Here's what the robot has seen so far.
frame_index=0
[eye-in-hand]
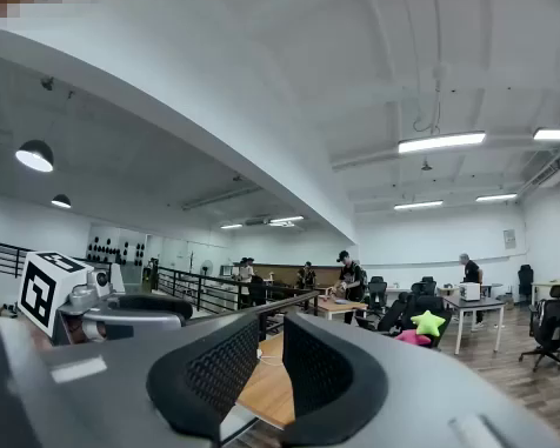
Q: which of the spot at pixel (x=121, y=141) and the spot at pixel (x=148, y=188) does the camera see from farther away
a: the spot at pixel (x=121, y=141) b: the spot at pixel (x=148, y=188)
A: b
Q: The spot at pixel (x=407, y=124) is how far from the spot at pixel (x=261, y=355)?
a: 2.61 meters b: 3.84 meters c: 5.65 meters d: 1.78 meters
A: b
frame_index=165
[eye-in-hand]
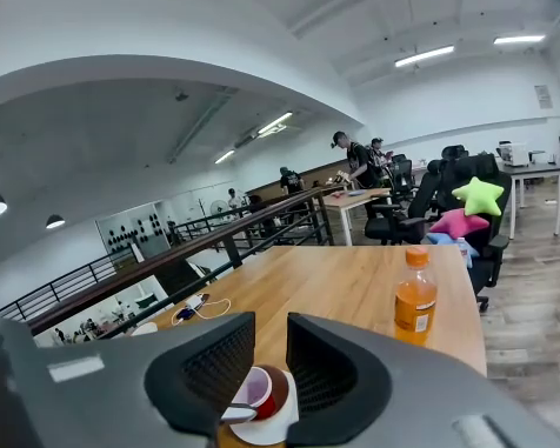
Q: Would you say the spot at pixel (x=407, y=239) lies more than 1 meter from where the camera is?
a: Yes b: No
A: a
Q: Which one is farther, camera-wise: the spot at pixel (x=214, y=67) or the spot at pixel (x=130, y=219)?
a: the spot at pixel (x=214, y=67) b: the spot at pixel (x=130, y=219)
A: b
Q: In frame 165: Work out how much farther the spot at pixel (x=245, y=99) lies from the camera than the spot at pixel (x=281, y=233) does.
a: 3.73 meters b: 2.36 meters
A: b
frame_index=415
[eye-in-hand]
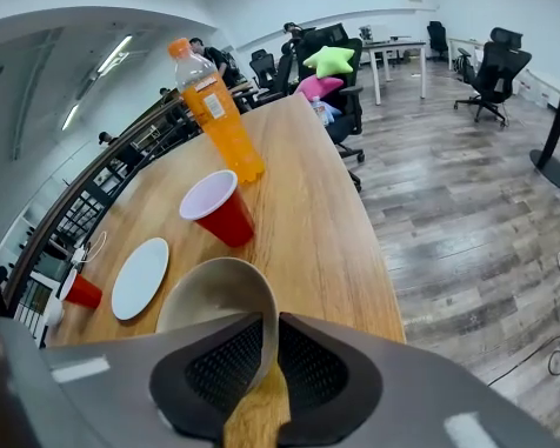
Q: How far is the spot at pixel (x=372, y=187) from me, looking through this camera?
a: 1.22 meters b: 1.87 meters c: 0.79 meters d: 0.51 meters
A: a
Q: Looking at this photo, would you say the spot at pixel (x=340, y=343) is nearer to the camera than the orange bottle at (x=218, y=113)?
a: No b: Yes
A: b
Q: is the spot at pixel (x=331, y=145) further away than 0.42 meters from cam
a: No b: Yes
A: a
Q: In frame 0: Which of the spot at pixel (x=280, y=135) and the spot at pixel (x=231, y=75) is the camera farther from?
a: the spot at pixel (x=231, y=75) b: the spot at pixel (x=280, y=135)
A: b
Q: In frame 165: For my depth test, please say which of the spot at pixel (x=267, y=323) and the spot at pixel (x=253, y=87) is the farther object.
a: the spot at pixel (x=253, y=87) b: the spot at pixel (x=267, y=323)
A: a
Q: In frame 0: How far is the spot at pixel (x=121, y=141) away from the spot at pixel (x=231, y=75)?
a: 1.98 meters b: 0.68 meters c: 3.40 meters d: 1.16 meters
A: c
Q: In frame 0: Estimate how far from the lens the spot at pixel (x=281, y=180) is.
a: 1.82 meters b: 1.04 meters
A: a
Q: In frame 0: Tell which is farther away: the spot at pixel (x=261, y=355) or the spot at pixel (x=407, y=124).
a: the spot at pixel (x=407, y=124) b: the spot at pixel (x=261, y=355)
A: a
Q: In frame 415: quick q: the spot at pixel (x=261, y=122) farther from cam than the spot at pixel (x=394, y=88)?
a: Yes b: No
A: b
